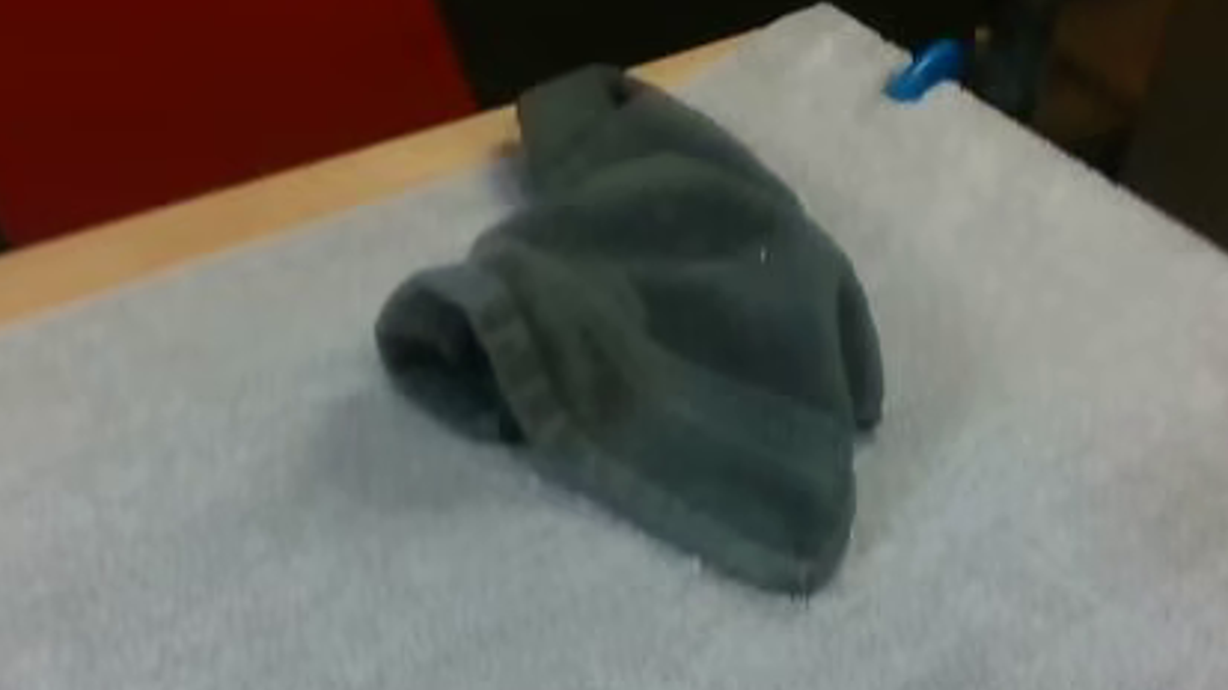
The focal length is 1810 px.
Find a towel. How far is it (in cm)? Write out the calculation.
Location: (664, 361)
Endpoints: (579, 496), (756, 162)
Span in the image = √((756 - 579)² + (496 - 162)²) = 378 px
Real span ≈ 12.4 cm
Depth = focal length · real span / span in the image = 1810 · 12.4 / 378 = 59.4 cm
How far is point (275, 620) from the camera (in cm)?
52.1
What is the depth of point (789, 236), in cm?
56.5
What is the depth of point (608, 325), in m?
0.559
